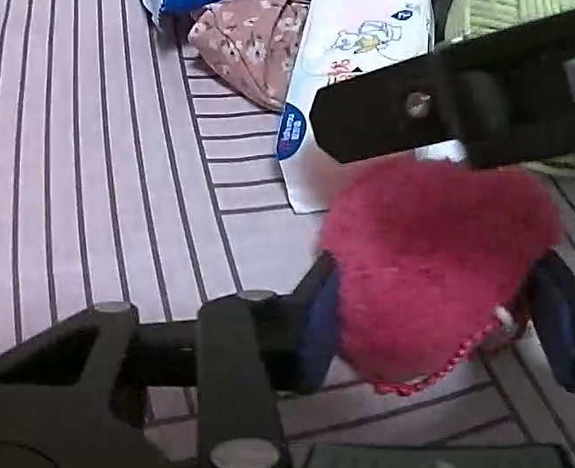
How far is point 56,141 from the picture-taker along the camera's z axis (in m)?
0.20

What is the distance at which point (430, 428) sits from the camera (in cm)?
15.5

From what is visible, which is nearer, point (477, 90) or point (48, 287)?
point (477, 90)

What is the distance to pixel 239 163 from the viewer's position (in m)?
0.21

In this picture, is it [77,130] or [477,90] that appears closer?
[477,90]

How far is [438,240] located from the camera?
13.9 centimetres

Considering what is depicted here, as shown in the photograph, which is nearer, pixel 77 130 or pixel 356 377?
pixel 356 377

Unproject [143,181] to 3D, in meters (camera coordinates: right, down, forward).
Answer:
(-0.044, -0.015, 0.198)

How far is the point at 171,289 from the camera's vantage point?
174 mm

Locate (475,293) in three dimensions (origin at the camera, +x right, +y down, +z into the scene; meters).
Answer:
(0.038, 0.013, 0.133)

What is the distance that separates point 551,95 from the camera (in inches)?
3.01

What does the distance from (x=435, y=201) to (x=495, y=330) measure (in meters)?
0.03

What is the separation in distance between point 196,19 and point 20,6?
8.5 centimetres

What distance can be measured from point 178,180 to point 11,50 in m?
0.09

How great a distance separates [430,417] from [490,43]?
0.347 ft

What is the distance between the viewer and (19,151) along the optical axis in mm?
199

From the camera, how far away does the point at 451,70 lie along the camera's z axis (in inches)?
3.26

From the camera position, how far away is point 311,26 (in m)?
0.21

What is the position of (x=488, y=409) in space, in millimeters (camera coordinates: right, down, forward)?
(49, 46, 159)

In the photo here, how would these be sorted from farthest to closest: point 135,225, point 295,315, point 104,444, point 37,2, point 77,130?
1. point 37,2
2. point 77,130
3. point 135,225
4. point 295,315
5. point 104,444

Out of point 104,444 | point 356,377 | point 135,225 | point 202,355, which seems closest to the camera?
point 104,444

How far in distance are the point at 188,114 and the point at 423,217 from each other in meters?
0.10

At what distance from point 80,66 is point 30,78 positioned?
2.0 cm
